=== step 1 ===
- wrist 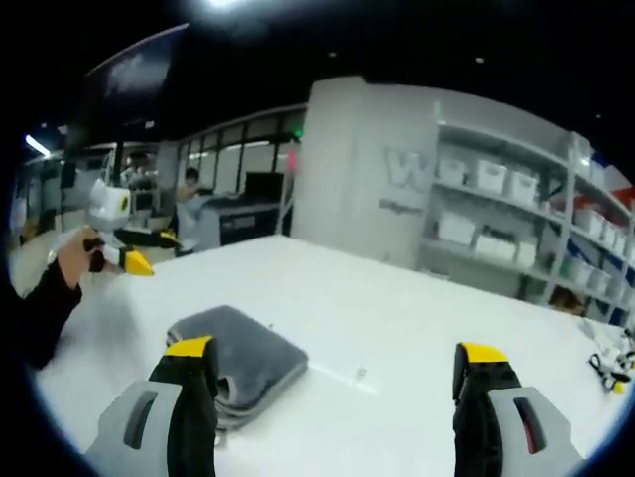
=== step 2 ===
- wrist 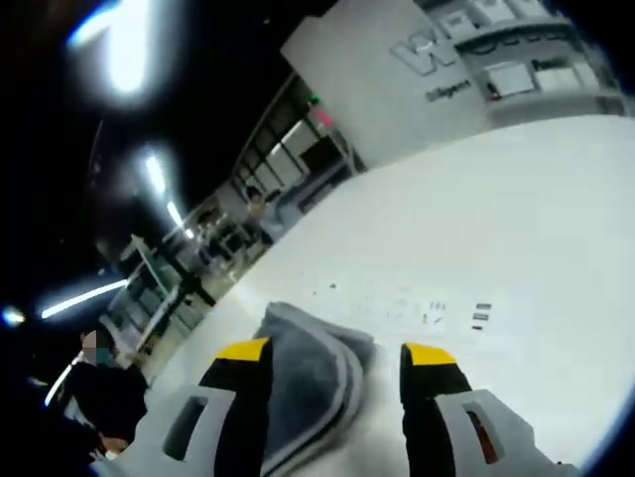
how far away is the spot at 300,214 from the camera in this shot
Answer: 7 ft.
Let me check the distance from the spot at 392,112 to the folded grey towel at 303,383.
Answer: 8 ft.
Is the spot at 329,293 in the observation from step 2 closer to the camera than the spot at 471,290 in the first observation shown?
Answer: Yes.
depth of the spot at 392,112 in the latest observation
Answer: 6 ft.
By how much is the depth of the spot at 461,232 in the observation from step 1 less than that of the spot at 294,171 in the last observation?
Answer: 8 ft.
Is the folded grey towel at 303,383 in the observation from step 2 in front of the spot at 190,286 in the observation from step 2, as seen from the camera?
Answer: Yes.
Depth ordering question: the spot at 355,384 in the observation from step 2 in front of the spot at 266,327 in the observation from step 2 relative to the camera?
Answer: Yes.
